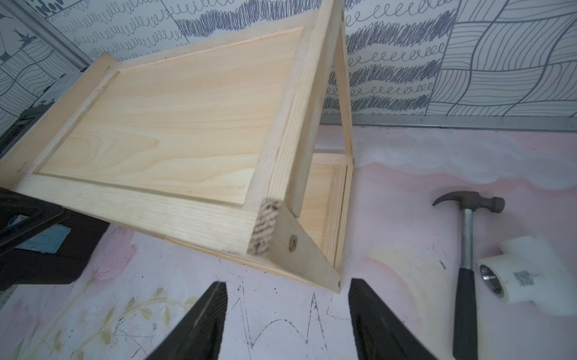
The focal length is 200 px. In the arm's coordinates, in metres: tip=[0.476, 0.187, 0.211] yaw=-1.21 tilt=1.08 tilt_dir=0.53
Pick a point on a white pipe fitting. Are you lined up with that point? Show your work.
White pipe fitting: at (523, 276)
Spot straight below the gripper: (333, 310)
Gap right in the image: about 0.175 m
Gap up in the image: about 0.022 m
Image right, in the arm's axes = (cos(yaw), sin(yaw)) = (cos(-1.21), sin(-1.21)) = (0.353, -0.936)
Image up, in the arm's axes = (-sin(yaw), cos(yaw)) = (0.936, 0.353)
Move = gap right * image right + gap up * image up = 0.175 * (0.353, -0.936) + 0.022 * (0.936, 0.353) = (0.082, -0.156) m
Target = tip + move = (0.476, 0.187) + (0.082, -0.156) = (0.558, 0.031) m
Distance to move = sqrt(0.082^2 + (-0.156)^2) = 0.176 m
Lined up (within 0.02 m)? 0.176 >= 0.02, so no
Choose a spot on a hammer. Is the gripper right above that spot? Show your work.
Hammer: at (471, 201)
Spot straight below the gripper: (333, 310)
Gap right in the image: about 0.176 m
Gap up in the image: about 0.100 m
Image right, in the arm's axes = (cos(yaw), sin(yaw)) = (cos(-1.21), sin(-1.21)) = (0.353, -0.936)
Image up, in the arm's axes = (-sin(yaw), cos(yaw)) = (0.936, 0.353)
Move = gap right * image right + gap up * image up = 0.176 * (0.353, -0.936) + 0.100 * (0.936, 0.353) = (0.156, -0.129) m
Target = tip + move = (0.476, 0.187) + (0.156, -0.129) = (0.632, 0.058) m
Distance to move = sqrt(0.156^2 + (-0.129)^2) = 0.202 m
Lined up (within 0.02 m)? 0.202 >= 0.02, so no
